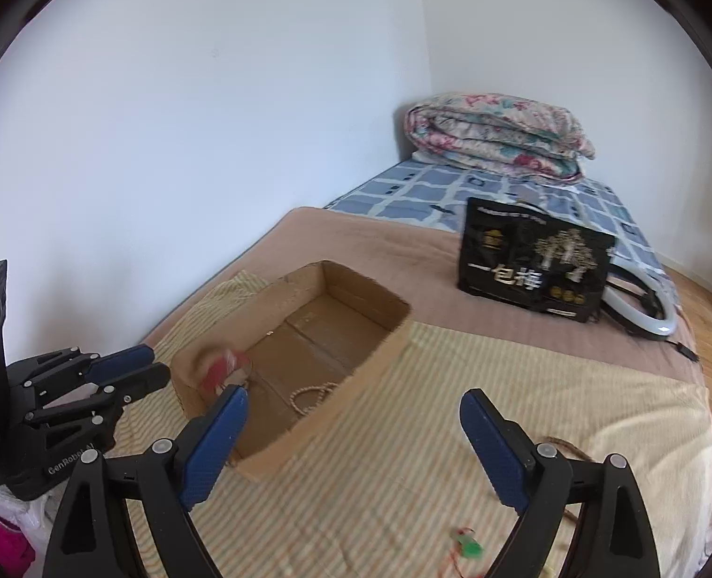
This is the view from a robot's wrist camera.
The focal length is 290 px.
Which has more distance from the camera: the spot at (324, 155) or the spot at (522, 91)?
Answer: spot at (522, 91)
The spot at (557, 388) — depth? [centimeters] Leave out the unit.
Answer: 27.0
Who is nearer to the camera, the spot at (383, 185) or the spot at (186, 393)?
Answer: spot at (186, 393)
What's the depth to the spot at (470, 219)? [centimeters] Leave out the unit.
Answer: 37.4
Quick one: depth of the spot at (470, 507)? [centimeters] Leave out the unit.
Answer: 19.1
